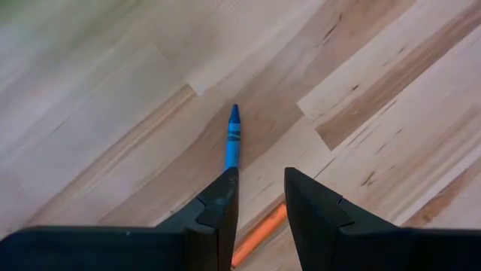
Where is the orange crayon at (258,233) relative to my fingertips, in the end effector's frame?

Right by 0.2 cm, down by 6.9 cm, forward by 4.4 cm

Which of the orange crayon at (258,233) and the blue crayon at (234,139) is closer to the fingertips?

The blue crayon

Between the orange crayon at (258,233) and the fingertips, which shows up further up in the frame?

The fingertips

